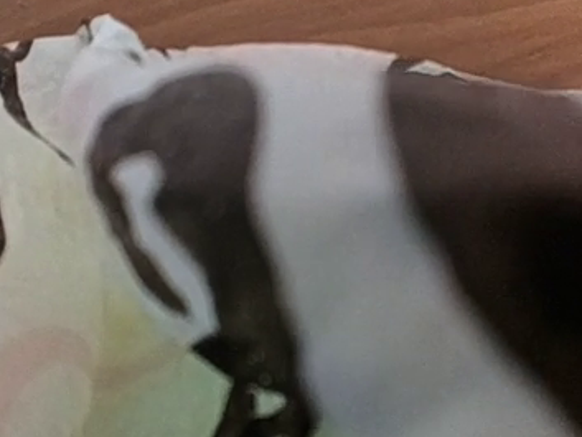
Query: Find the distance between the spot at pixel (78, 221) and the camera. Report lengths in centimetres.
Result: 11.5 cm
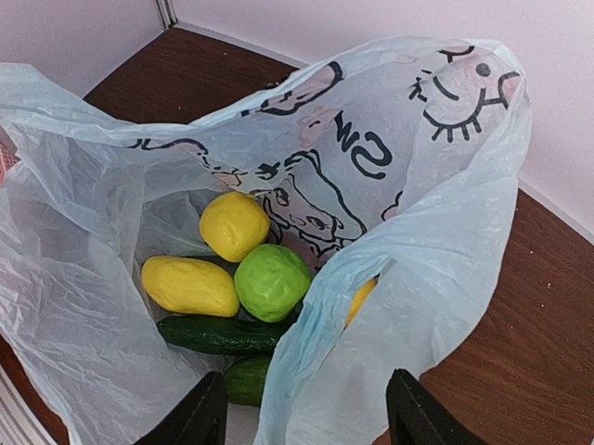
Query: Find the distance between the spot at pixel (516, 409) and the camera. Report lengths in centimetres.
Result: 29.5 cm
